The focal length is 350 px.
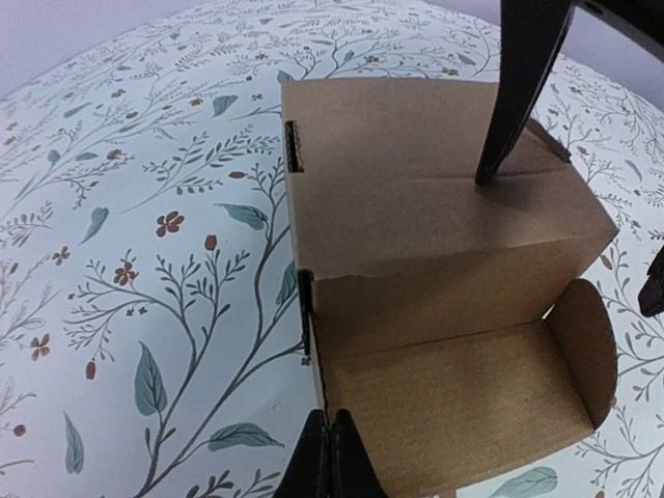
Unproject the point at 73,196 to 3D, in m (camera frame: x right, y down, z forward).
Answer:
(-0.166, -0.030, 0.186)

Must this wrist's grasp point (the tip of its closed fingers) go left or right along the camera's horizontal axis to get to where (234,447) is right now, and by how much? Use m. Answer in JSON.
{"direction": "left", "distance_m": 0.034}

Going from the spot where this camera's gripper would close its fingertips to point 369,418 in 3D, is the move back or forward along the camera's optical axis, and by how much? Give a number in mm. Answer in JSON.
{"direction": "forward", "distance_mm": 20}

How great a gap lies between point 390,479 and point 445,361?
48mm

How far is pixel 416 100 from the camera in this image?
13.0 centimetres

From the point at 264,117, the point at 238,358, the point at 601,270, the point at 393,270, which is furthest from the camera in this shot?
the point at 264,117

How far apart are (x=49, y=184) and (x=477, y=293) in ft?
0.882

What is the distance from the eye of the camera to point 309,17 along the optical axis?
397 millimetres

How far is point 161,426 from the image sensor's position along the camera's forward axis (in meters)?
0.111

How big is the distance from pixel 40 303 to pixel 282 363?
132 millimetres

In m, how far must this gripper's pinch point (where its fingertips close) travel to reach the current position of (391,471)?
0.033

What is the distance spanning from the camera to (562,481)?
0.095 metres

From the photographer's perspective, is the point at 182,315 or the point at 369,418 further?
the point at 182,315

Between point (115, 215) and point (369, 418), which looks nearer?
point (369, 418)

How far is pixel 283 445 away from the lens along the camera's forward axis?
0.110m

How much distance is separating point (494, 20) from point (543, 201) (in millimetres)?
528

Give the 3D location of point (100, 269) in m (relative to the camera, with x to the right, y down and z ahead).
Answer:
(-0.116, 0.013, 0.154)

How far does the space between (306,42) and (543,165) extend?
0.306 m

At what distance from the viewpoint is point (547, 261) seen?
9.8 cm

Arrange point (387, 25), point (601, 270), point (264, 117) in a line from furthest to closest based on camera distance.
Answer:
point (387, 25), point (264, 117), point (601, 270)

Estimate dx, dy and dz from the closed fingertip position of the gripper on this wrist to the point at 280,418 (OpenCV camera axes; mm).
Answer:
(-18, 11, 23)

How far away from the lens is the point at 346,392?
11.8 cm

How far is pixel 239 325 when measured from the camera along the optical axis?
0.139 metres

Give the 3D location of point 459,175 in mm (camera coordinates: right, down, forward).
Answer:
(41, -21, 104)

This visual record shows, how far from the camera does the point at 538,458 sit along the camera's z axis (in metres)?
0.100

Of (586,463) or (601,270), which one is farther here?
(601,270)

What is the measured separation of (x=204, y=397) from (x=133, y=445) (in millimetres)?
36
